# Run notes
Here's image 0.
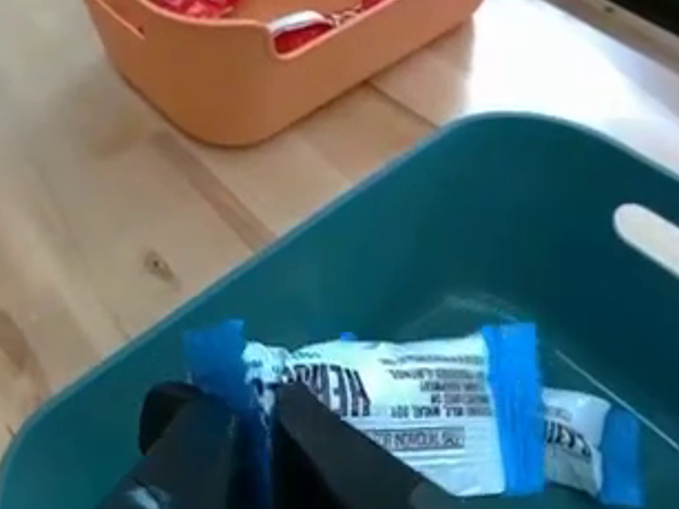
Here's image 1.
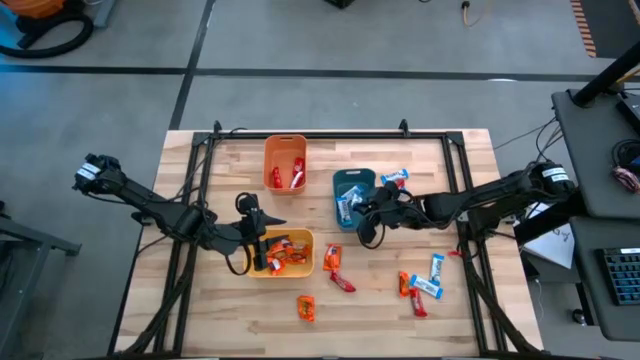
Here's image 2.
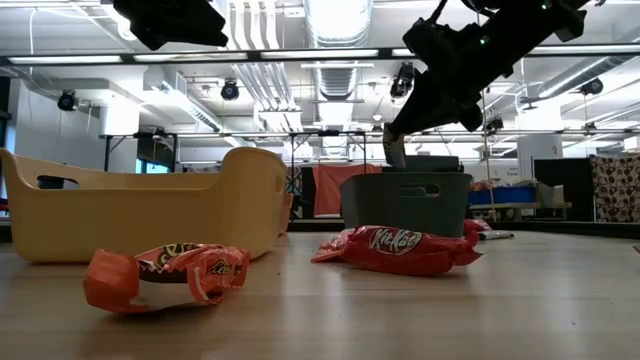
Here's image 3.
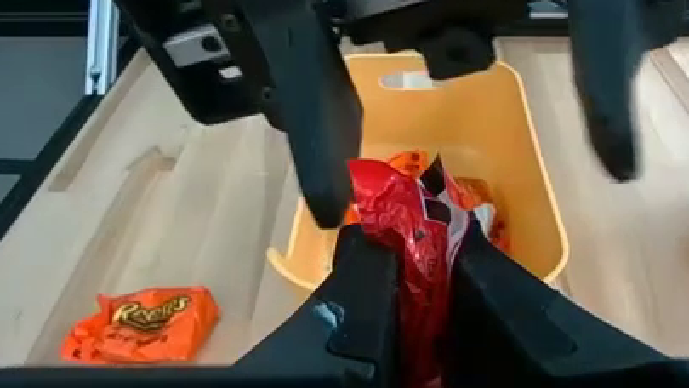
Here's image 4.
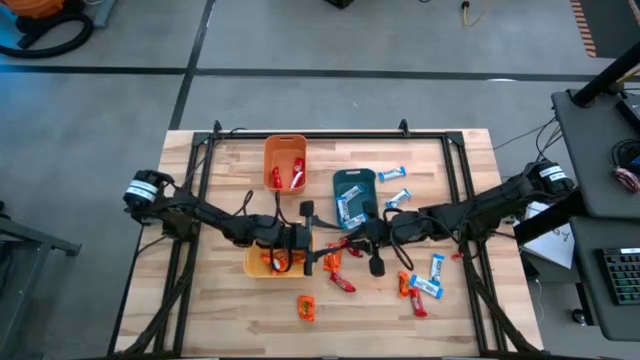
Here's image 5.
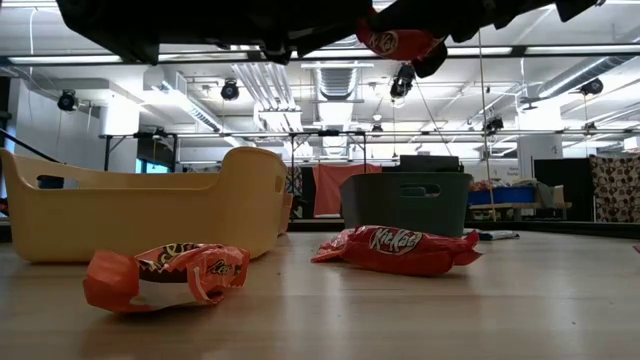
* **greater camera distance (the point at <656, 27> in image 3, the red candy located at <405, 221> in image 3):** point at <656, 27> in image 3
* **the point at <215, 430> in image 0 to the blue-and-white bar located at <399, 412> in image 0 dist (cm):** 4.3
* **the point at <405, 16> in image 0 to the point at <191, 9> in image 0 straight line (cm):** 10.9
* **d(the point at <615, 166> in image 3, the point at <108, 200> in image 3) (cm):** 39.3
